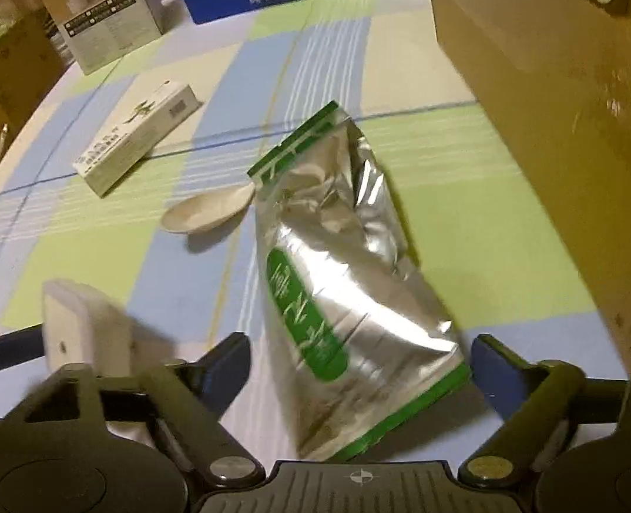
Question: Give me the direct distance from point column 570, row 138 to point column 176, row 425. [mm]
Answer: Roughly 172 mm in a straight line.

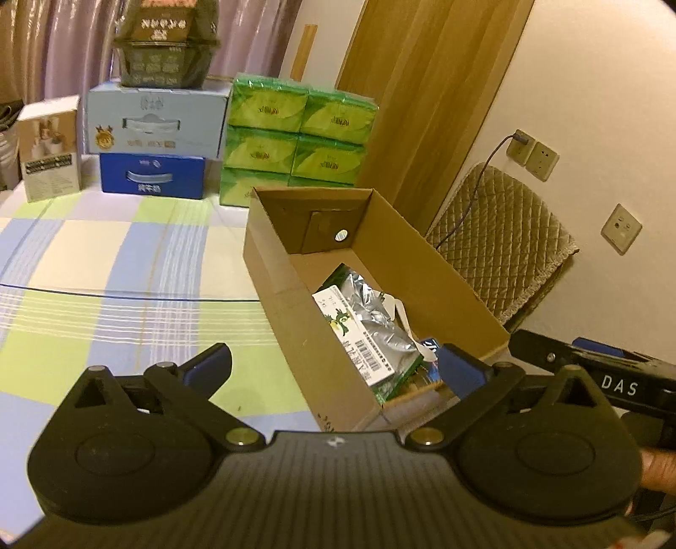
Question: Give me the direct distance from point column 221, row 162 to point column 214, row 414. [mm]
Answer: Roughly 564 mm in a straight line.

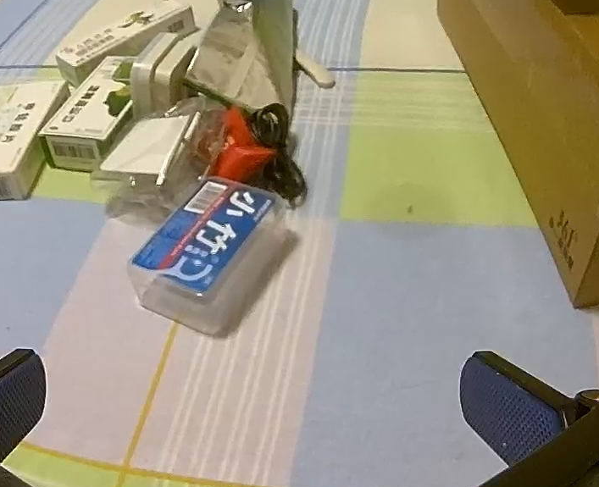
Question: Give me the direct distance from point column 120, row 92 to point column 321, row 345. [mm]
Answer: Roughly 245 mm in a straight line.

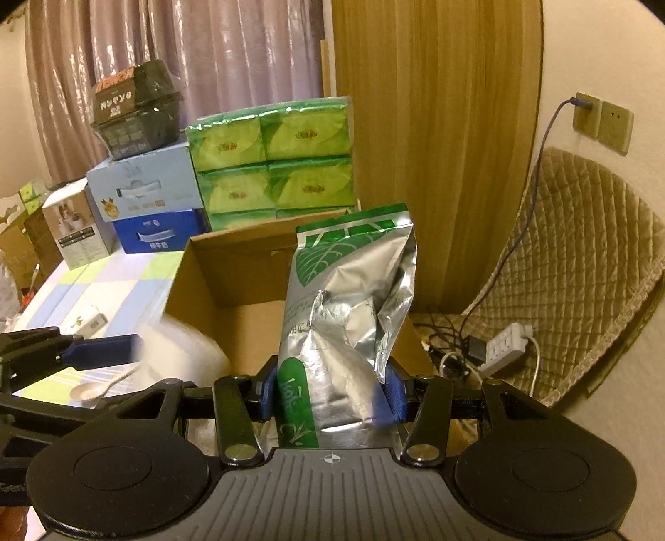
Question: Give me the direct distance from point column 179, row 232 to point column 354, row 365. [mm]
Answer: Roughly 555 mm in a straight line.

